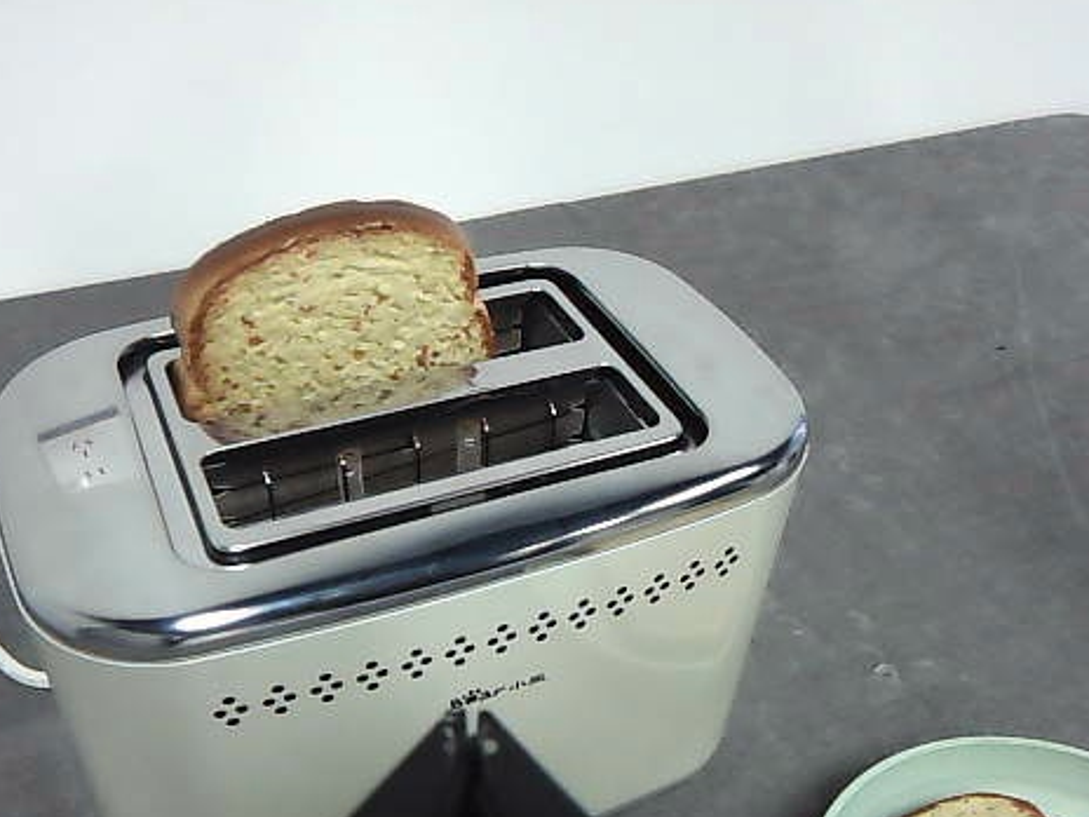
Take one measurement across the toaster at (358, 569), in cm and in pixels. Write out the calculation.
Physical size ~ 23.5 cm
Opposite edges: (46, 664), (806, 435)
Size in pixels = sqrt((806 - 46)**2 + (664 - 435)**2) = 794 px
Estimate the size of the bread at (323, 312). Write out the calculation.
Physical size ~ 9.8 cm
Opposite edges: (183, 347), (474, 276)
Size in pixels = sqrt((474 - 183)**2 + (347 - 276)**2) = 300 px
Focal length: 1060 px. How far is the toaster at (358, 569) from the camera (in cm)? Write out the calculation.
Depth = focal length * physical size / size in pixels = 1060 * 23.5 / 794 = 31.4 cm
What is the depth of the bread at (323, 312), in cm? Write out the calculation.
Depth = focal length * physical size / size in pixels = 1060 * 9.8 / 300 = 34.6 cm
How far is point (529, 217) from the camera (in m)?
0.829
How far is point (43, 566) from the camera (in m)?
0.294
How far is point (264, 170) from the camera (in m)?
0.736
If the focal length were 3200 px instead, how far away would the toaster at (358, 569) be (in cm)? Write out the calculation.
Depth = focal length * physical size / size in pixels = 3200 * 23.5 / 794 = 94.7 cm
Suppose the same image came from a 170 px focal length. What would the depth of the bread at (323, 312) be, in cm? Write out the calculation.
Depth = focal length * physical size / size in pixels = 170 * 9.8 / 300 = 5.6 cm
